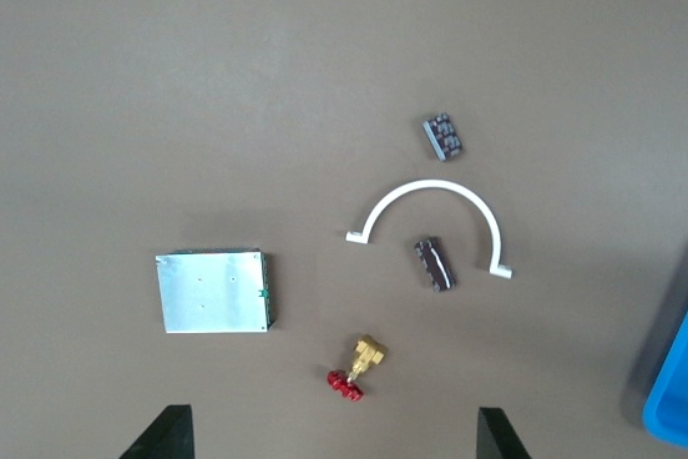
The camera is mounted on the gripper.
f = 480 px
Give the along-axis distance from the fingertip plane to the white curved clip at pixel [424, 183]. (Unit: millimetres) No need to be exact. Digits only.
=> 402
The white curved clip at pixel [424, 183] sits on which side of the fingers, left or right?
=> right
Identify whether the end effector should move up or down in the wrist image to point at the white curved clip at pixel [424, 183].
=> up
